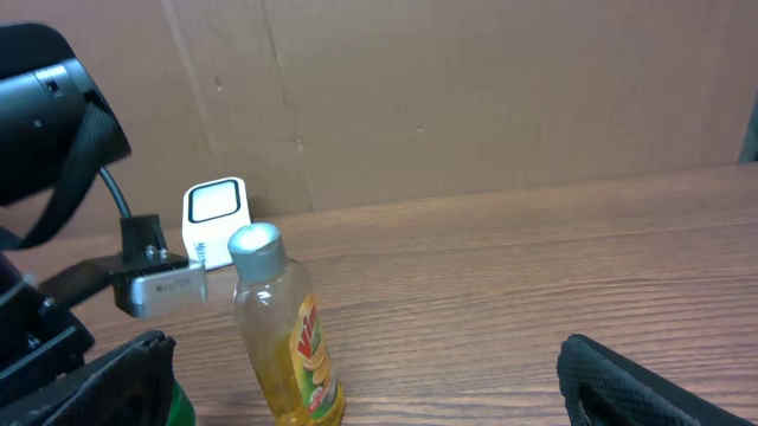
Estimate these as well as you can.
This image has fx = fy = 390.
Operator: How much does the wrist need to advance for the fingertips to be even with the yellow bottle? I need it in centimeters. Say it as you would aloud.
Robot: eleven centimetres
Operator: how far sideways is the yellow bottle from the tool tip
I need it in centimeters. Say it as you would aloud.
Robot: left by six centimetres
